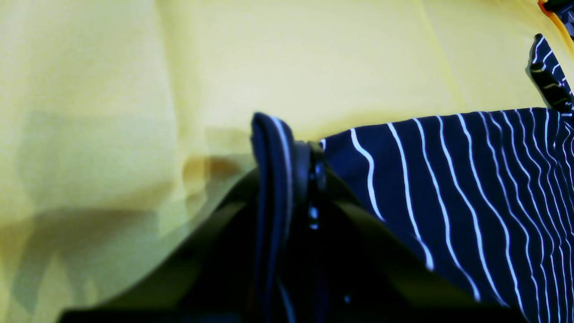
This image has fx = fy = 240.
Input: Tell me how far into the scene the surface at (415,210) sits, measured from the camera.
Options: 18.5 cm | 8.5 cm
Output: 18.5 cm
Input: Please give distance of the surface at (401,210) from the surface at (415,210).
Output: 1.6 cm.
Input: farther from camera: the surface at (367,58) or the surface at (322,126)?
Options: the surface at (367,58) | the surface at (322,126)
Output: the surface at (367,58)
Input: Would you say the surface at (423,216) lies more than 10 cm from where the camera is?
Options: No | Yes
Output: Yes
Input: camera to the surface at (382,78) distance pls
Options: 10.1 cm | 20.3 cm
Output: 20.3 cm
